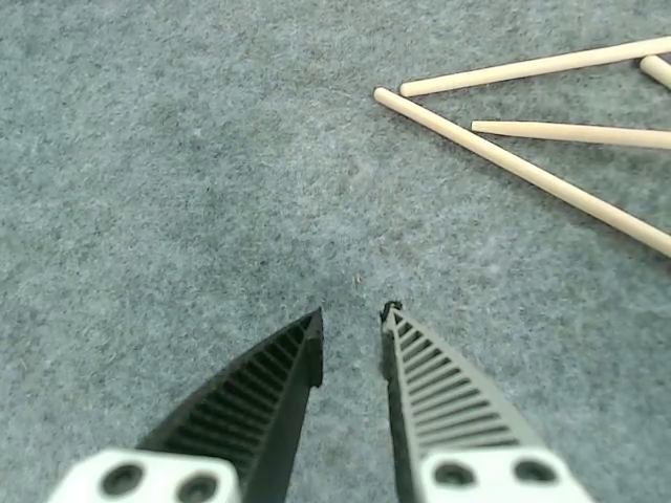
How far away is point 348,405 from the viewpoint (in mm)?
159

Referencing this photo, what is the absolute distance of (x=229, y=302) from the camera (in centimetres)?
18.0

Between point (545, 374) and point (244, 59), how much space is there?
0.584 ft

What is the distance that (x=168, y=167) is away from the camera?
0.207 m

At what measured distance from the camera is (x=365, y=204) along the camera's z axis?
0.590 feet

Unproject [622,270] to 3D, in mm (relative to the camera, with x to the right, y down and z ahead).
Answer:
(92, 7, 152)

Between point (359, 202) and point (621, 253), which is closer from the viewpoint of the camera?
point (621, 253)

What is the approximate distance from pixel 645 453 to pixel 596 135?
0.332 feet

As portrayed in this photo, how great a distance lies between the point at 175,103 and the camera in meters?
0.217

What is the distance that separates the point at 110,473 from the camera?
0.072m

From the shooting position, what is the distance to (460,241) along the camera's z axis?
167mm

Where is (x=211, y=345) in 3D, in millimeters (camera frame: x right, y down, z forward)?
(-46, 35, 177)

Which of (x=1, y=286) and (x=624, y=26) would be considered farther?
(x=1, y=286)

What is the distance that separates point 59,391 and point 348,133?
0.152 m

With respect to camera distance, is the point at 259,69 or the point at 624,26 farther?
the point at 259,69

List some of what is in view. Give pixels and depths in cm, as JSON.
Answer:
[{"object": "loose chopsticks", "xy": [524, 168], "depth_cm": 16.6}]

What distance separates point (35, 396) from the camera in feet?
0.610

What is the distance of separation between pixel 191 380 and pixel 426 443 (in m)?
0.115
